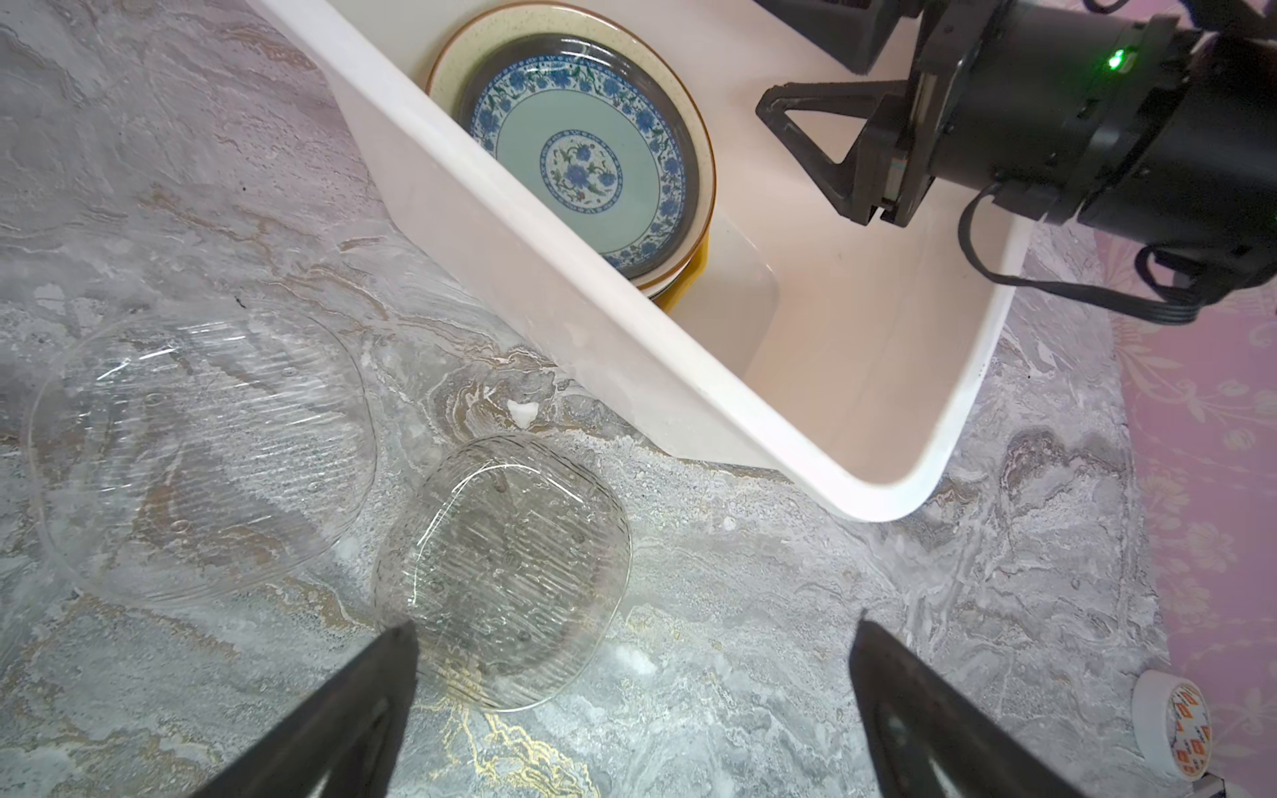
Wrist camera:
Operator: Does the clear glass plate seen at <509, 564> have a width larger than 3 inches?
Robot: Yes.
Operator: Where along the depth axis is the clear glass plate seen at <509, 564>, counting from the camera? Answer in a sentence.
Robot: It's about 11.6 inches away.
